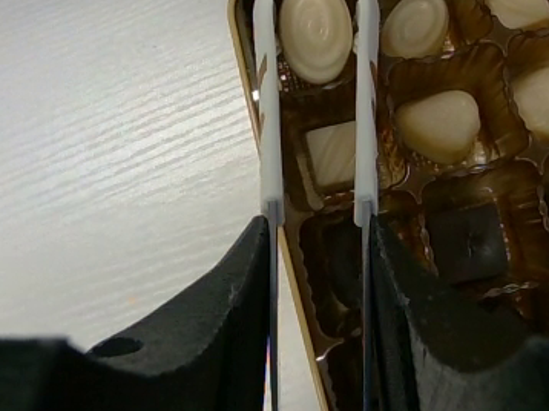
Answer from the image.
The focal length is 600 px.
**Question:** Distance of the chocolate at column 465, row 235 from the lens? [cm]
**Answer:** Approximately 21 cm.

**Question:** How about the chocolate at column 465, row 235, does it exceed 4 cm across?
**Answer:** No.

